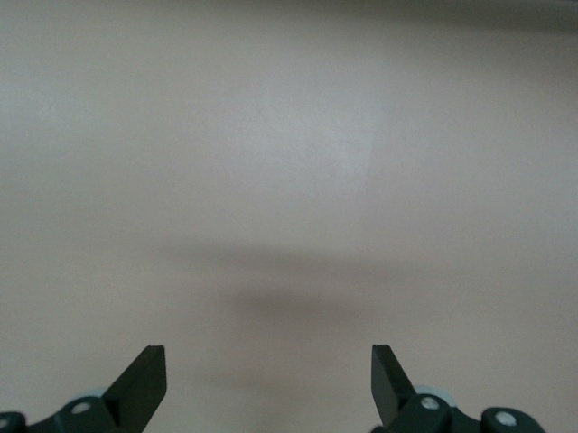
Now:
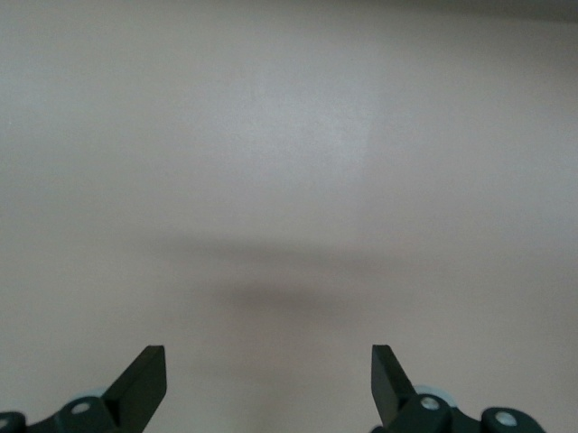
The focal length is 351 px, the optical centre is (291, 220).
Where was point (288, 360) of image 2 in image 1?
[289, 370]
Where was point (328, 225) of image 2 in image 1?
[330, 236]
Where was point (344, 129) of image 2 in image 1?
[347, 142]
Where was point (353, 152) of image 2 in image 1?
[356, 164]
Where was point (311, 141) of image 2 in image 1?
[314, 153]
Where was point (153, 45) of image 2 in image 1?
[163, 60]
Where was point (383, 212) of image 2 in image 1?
[386, 224]
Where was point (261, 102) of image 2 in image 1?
[266, 115]
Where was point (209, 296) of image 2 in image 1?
[212, 304]
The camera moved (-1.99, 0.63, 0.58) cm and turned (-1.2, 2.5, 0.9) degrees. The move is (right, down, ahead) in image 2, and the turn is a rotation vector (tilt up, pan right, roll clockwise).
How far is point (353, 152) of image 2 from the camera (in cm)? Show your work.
Same point in image 1: (356, 164)
Lens distortion: small
Corrected for the turn = (356, 164) rotated by (1.2, -2.5, -0.9) degrees = (340, 156)
Disparity in x = 340 - 353 = -13 px
Pixels from centre = 340 - 291 = 49 px
Depth = (focal length * move right - pixels from centre * move ahead) / disparity = (351 * (-1.99) - 49 * 0.58) / (-13) = (-698.49 - 28.42) / (-13) = -726.91 / (-13) = 55.9 cm
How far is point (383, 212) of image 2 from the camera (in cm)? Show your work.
Same point in image 1: (386, 224)
Lens distortion: small
Corrected for the turn = (386, 224) rotated by (1.2, -2.5, -0.9) degrees = (370, 215)
Disparity in x = 370 - 383 = -13 px
Pixels from centre = 370 - 291 = 79 px
Depth = (focal length * move right - pixels from centre * move ahead) / disparity = (351 * (-1.99) - 79 * 0.58) / (-13) = (-698.49 - 45.82) / (-13) = -744.31 / (-13) = 57.3 cm
